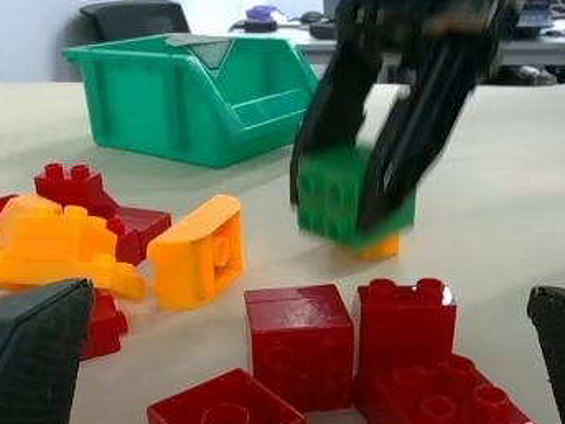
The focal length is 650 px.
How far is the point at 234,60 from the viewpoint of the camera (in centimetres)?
54.4

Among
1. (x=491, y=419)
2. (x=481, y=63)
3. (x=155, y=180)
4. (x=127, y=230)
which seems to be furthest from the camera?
(x=155, y=180)

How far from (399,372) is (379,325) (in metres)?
0.021

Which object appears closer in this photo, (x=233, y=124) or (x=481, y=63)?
(x=481, y=63)

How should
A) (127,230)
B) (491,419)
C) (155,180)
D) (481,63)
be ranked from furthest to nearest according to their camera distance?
1. (155,180)
2. (127,230)
3. (481,63)
4. (491,419)

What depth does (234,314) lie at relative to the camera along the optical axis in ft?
0.847

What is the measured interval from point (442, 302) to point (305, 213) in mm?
83

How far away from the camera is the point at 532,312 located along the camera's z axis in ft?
0.341

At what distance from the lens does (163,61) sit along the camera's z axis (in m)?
0.453

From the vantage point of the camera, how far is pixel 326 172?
0.252m

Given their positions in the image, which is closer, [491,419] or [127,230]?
[491,419]

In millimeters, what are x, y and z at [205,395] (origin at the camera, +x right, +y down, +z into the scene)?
(-22, 52, 179)

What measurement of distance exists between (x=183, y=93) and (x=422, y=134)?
10.54 inches

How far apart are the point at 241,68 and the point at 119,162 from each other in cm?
13.1

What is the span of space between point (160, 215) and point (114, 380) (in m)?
0.111

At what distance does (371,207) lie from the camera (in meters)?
0.234

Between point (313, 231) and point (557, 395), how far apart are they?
0.178 m

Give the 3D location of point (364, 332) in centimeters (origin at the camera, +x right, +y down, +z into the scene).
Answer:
(2.6, 3.9, 20.6)

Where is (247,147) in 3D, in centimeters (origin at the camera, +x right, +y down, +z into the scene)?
(-2.5, -4.6, 47.5)

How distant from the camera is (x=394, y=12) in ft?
0.744

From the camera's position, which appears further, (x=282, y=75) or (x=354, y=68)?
(x=282, y=75)

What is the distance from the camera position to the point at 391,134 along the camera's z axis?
0.226m

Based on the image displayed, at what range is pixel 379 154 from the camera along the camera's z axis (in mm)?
228
